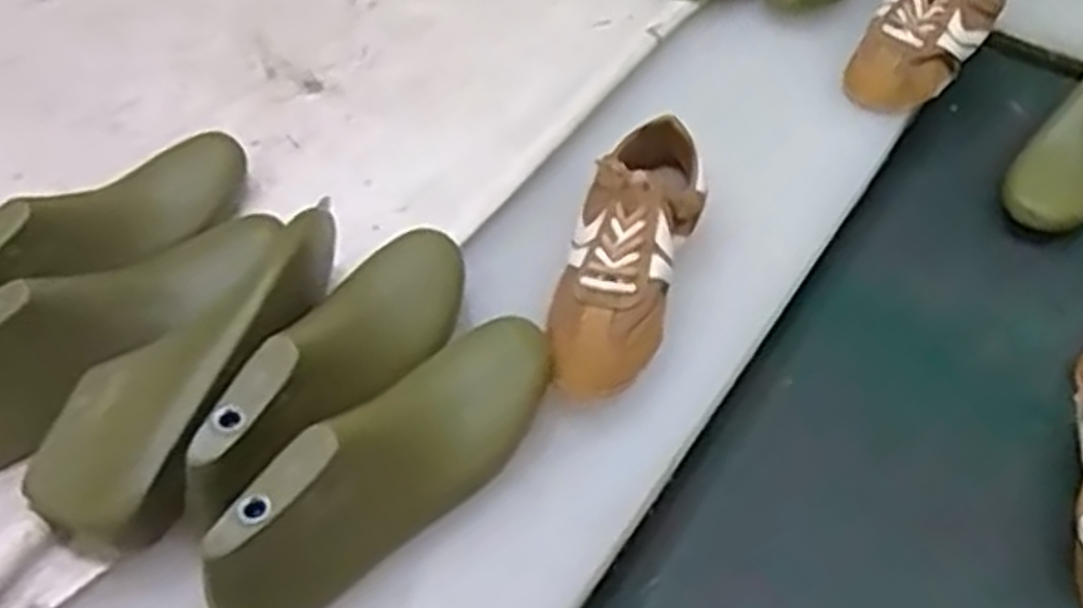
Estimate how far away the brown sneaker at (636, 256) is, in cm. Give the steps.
Edge pixels: (672, 115), (581, 400)
Physical size across the line of sight ≈ 21.3 cm
Size in the image = √((672 − 581)² + (400 − 115)²) = 299 px
Focal length ≈ 1040 px
Depth = focal length × physical size / size in the image = 1040 × 21.3 / 299 = 74.1 cm
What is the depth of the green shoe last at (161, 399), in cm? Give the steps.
Edge pixels: (322, 206), (98, 546)
Physical size across the line of sight ≈ 25.3 cm
Size in the image = √((322 − 98)² + (546 − 206)²) = 407 px
Depth = focal length × physical size / size in the image = 1040 × 25.3 / 407 = 64.6 cm
